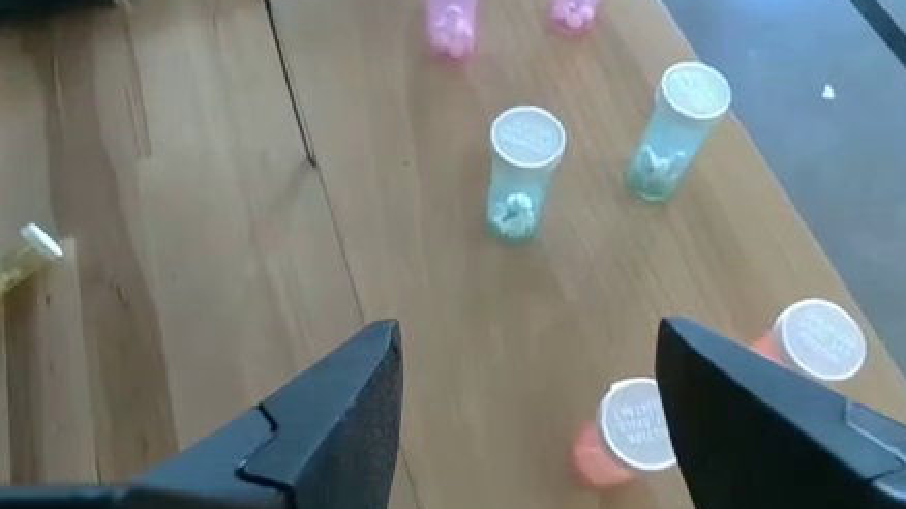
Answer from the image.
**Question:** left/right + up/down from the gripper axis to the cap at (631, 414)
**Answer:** Right 0.033 m, down 0.060 m.

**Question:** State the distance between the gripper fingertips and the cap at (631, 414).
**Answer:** 0.093 m.

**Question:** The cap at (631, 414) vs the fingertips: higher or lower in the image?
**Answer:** Lower.

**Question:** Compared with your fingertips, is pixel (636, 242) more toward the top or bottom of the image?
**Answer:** Top.

